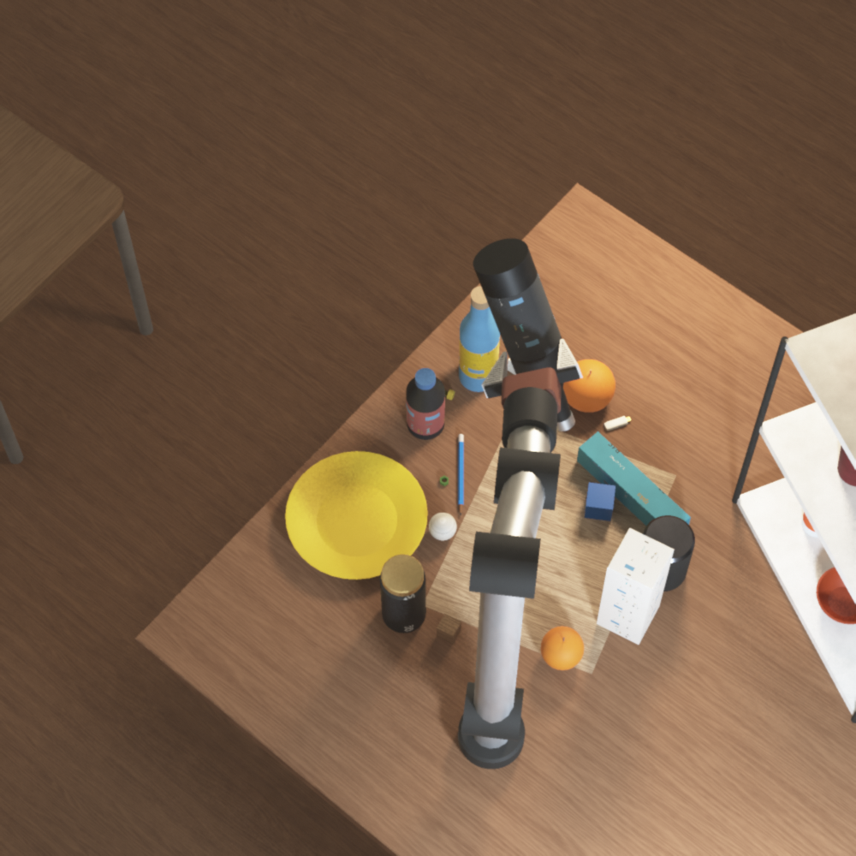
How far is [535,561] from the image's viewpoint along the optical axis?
7.278 feet

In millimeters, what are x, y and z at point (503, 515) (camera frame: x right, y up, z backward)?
(90, -105, -2296)

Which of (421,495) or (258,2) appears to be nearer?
(421,495)

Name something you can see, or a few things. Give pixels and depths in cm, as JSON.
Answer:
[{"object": "ball", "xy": [442, 526], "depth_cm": 280.7}, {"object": "block", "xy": [448, 628], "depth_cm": 273.8}]

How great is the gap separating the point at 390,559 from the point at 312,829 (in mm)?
965

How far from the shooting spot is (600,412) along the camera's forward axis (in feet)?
9.65

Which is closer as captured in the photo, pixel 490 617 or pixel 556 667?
pixel 490 617

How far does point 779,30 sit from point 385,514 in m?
1.98

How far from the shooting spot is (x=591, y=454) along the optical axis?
285.7cm

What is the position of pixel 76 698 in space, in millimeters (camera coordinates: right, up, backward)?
(-653, -503, -3571)

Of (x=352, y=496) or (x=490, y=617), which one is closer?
(x=490, y=617)

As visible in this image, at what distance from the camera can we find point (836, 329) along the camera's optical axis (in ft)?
8.09

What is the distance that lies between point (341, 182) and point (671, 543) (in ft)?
5.44

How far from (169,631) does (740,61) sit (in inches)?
84.76

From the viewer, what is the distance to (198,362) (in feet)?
12.84

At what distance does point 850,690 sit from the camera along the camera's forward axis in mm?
2711

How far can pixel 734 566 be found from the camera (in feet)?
9.24

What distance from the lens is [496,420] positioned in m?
2.94
